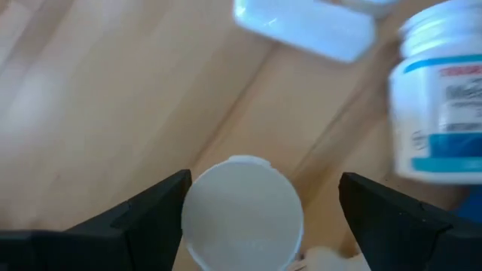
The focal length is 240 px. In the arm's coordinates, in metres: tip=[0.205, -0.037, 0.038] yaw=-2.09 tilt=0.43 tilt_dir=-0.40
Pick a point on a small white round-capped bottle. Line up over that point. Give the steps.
Small white round-capped bottle: at (241, 213)
Going straight down, the gripper lands at: (265, 180)
Offset right in the picture ≈ -0.009 m
Offset up in the picture ≈ -0.010 m
Picture right, in the arm's axes = (cos(yaw), sin(yaw)) = (cos(-2.09), sin(-2.09)) = (-0.496, -0.868)
Picture up, in the arm's axes = (-sin(yaw), cos(yaw)) = (0.868, -0.496)
Move = offset right × picture right + offset up × picture up = -0.009 × (-0.496, -0.868) + (-0.010) × (0.868, -0.496) = (-0.004, 0.013) m
Target = tip + move = (0.205, -0.037) + (-0.004, 0.013) = (0.201, -0.024) m
Distance to move = √((-0.004)² + 0.013²) = 0.014 m
Lined up before the move (within 0.02 m)? 0.014 < 0.02, so yes
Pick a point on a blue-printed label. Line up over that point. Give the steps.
Blue-printed label: at (439, 89)
Going straight down, the gripper lands at: (265, 180)
Offset right in the picture ≈ 0.078 m
Offset up in the picture ≈ 0.040 m
Picture right, in the arm's axes = (cos(yaw), sin(yaw)) = (cos(-2.09), sin(-2.09)) = (-0.496, -0.868)
Picture up, in the arm's axes = (-sin(yaw), cos(yaw)) = (0.868, -0.496)
Move = offset right × picture right + offset up × picture up = 0.078 × (-0.496, -0.868) + 0.040 × (0.868, -0.496) = (-0.004, -0.088) m
Target = tip + move = (0.205, -0.037) + (-0.004, -0.088) = (0.201, -0.125) m
Distance to move = √((-0.004)² + (-0.088)²) = 0.088 m
Lined up before the move (within 0.02 m)? 0.088 ≥ 0.02, so no
